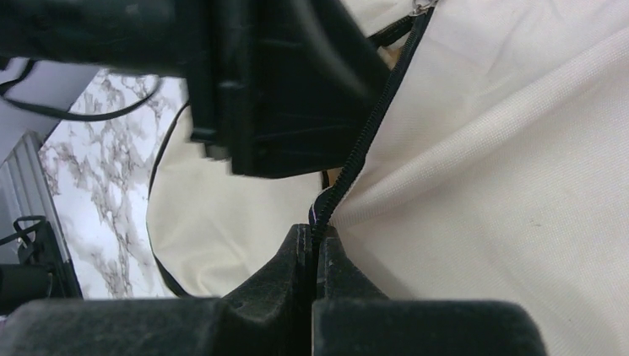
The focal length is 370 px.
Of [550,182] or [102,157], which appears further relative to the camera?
[102,157]

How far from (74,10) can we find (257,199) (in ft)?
0.553

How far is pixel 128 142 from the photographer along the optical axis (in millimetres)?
497

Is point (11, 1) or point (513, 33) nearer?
point (11, 1)

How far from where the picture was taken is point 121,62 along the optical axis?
146 millimetres

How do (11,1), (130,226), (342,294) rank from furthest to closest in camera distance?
(130,226), (11,1), (342,294)

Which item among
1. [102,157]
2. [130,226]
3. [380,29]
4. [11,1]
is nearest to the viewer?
[11,1]

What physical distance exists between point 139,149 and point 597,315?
19.32 inches

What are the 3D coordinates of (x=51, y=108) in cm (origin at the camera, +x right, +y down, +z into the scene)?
(-44.3, -11.7, 63.6)

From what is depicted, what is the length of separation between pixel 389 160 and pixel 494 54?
0.084 m

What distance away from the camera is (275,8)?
0.415 feet

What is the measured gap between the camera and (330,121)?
0.530 ft

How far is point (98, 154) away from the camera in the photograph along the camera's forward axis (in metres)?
0.527

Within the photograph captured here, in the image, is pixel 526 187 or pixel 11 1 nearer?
pixel 11 1

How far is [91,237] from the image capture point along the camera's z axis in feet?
1.615

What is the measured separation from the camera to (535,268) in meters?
0.168

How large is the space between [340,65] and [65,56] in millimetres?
105

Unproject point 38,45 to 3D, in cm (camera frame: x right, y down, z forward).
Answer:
(-10.2, -4.9, 14.0)

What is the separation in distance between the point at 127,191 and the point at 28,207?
24.3 cm

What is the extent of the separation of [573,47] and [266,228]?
213mm

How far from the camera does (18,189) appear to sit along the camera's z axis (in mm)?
620

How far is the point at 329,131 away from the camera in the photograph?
0.165 meters

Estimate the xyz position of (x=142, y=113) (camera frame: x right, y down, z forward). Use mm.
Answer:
(-228, -86, 498)
